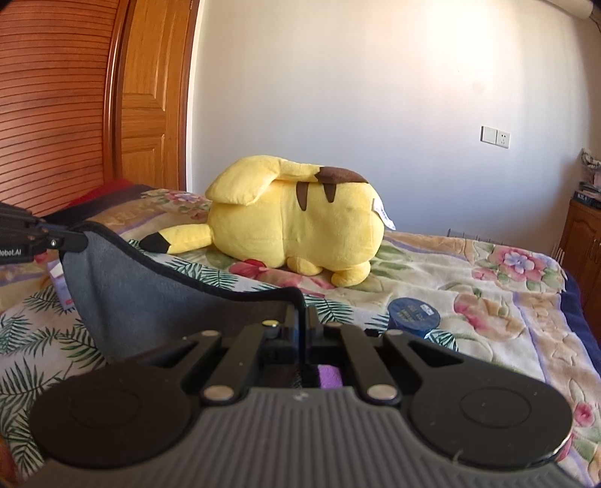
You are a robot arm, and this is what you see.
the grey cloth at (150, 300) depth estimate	17.5 centimetres.
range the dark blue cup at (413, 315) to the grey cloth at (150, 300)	27.7 centimetres.
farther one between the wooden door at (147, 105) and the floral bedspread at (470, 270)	The wooden door.
